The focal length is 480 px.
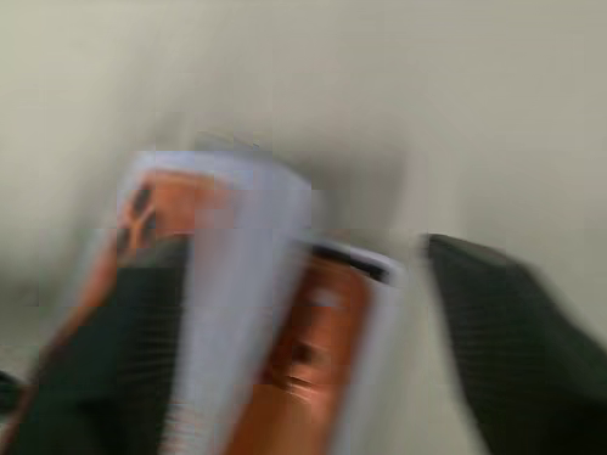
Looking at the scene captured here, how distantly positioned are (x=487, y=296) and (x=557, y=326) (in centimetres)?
1.2

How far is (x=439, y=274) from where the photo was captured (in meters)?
0.100

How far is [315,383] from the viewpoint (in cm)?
13.6

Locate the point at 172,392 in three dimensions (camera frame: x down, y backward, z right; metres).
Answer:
(0.029, -0.083, -0.023)

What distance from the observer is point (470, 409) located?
0.088 metres

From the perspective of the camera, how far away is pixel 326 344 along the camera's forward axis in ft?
0.454

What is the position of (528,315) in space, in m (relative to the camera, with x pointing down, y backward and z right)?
(0.013, -0.071, 0.032)

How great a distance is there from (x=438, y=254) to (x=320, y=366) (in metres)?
0.055

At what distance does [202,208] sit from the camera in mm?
154

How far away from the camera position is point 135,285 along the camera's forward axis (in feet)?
0.242

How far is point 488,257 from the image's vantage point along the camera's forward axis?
87mm

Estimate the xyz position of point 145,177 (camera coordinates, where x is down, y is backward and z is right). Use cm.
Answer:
(-1.9, -17.5, -5.9)

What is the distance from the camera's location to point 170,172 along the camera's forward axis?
16.7 cm

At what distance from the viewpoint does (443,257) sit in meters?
0.098
